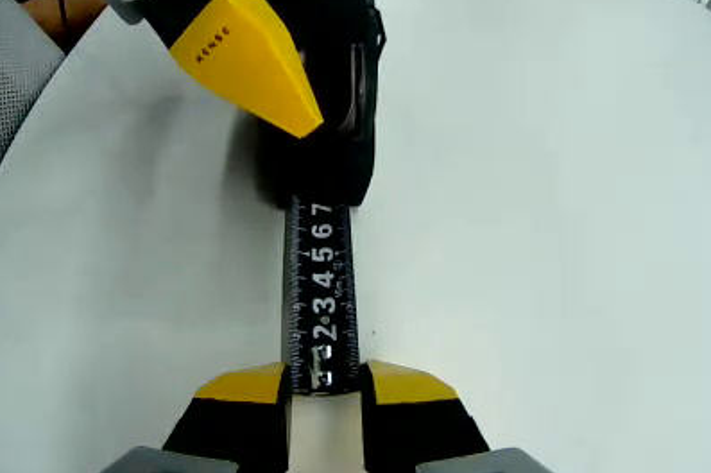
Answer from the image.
the depth at the case at pixel (330, 77) in millimeters? Leave out the unit. 122
What's the distance from my viewpoint to the blade at pixel (319, 291) in millimeters? Leave out the unit. 126
How wide does the hand have to open to take the blade at pixel (319, 291) in millimeters? Leave out the unit. 22
